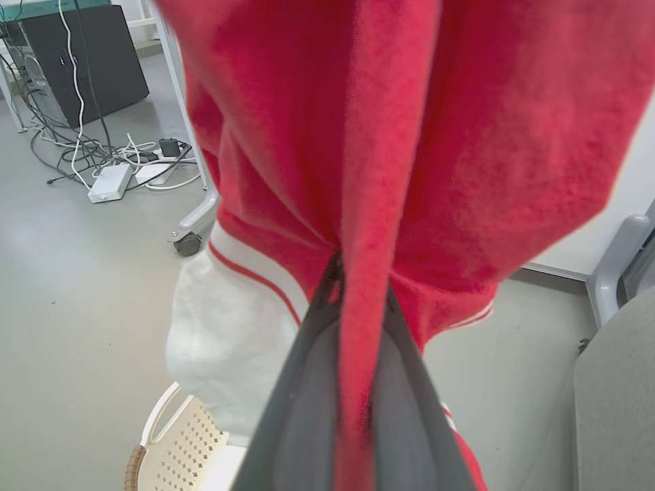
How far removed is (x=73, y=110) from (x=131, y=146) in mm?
490

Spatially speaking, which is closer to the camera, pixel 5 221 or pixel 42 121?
pixel 5 221

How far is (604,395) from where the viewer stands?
0.354 metres

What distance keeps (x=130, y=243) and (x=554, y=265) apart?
1.062 m

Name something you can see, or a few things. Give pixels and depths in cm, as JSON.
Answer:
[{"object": "power strip", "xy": [110, 185], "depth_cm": 116.4}, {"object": "black computer case", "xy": [86, 61], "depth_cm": 160.0}, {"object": "basket", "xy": [181, 437], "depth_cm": 44.8}]

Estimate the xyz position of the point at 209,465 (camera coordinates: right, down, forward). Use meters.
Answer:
(-0.175, 0.327, 0.501)

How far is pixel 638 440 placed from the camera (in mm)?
273

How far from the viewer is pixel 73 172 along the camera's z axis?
1.286 metres

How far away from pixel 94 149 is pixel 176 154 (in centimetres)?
41.0

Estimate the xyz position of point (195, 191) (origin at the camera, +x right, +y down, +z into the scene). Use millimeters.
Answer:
(-439, -178, 1141)

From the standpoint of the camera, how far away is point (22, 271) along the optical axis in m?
0.888

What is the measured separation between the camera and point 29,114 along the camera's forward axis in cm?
173.1

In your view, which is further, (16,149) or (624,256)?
(16,149)

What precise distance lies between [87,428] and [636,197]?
3.348 ft

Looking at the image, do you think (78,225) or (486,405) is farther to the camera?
(78,225)

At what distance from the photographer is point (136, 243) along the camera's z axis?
0.947m

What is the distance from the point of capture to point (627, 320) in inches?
14.48

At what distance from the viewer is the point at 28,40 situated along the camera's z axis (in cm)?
133.7
